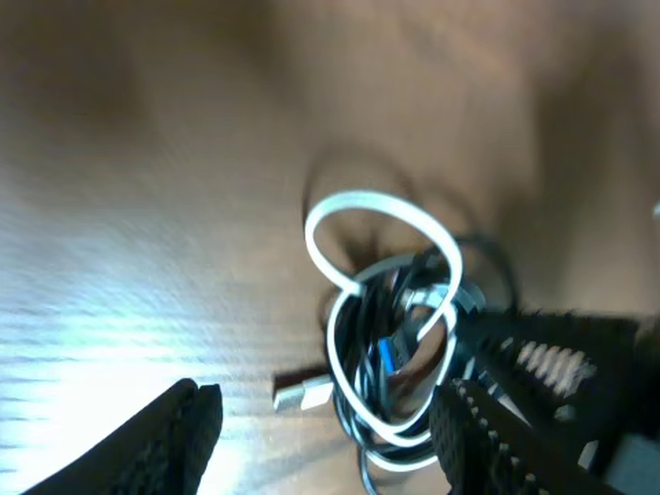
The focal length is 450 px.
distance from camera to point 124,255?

Close to 16.4 cm.

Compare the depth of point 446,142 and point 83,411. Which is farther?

Point 446,142, it's more distant.

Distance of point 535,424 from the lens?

18.9 cm or so.

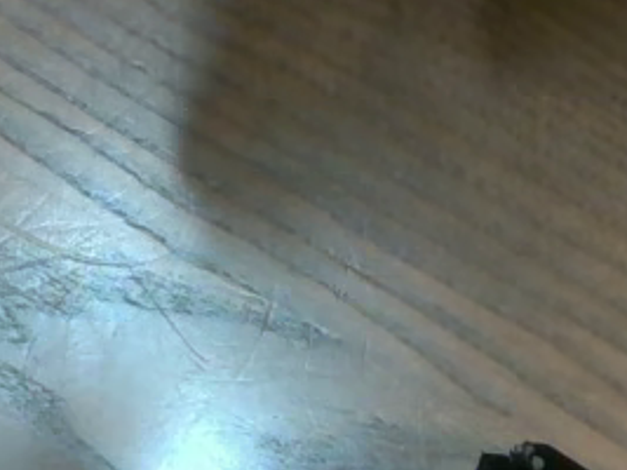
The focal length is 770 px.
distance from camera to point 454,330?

Close to 17.6 cm.

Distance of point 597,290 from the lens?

17.5 cm or so.

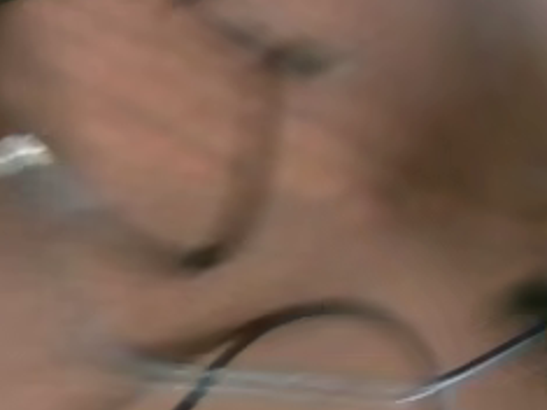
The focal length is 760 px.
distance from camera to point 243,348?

Close to 29.7 cm.

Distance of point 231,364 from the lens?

29.2 cm or so.

